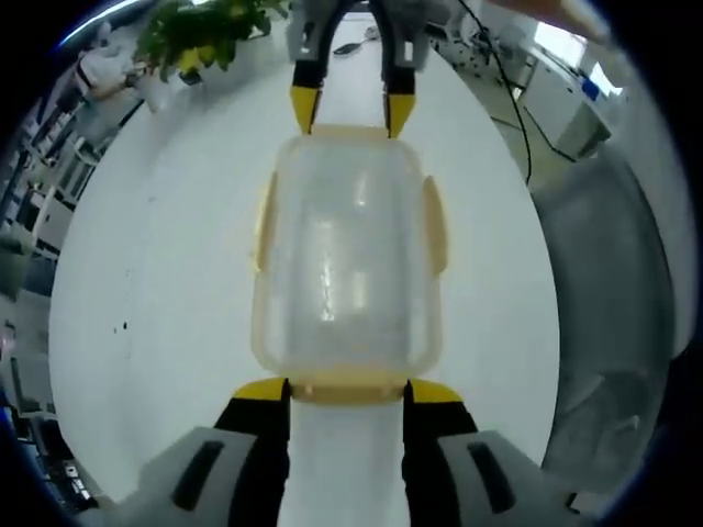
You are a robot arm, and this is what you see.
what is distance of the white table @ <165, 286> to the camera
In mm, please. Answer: 229
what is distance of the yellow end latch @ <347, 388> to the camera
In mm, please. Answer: 104
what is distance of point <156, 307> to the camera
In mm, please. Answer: 220
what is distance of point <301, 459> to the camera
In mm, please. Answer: 170
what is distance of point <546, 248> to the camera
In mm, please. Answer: 225
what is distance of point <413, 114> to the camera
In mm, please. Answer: 300
